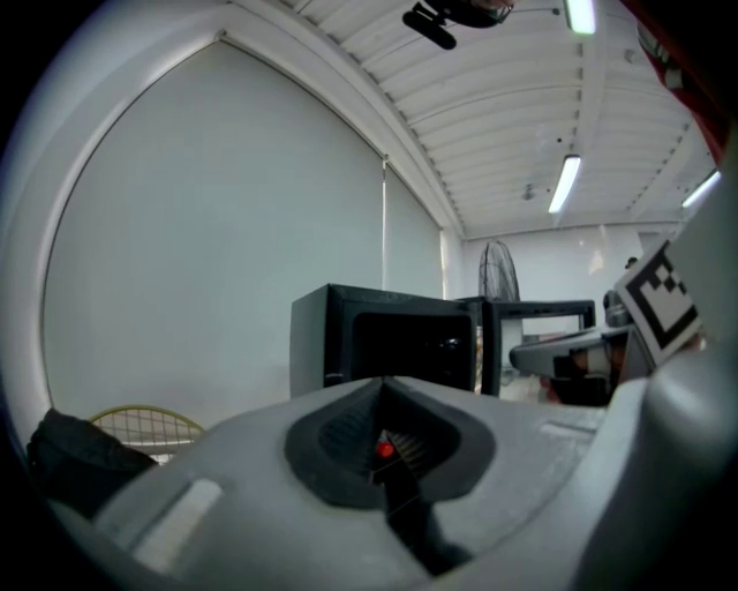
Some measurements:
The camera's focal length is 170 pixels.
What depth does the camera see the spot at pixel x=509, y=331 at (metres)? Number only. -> 0.355
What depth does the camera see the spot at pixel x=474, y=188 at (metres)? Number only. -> 2.222
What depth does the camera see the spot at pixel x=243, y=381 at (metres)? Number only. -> 0.563
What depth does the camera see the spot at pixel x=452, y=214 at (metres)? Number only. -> 2.637
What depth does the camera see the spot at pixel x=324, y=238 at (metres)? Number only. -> 0.957
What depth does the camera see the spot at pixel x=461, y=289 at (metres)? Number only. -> 3.146
